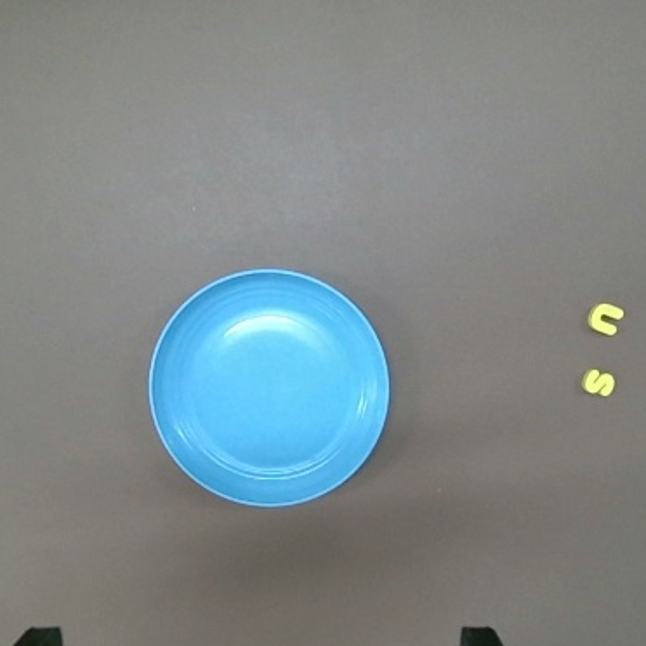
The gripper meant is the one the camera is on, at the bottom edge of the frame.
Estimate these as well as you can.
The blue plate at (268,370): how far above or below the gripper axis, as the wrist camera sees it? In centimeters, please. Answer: up 4.1 cm
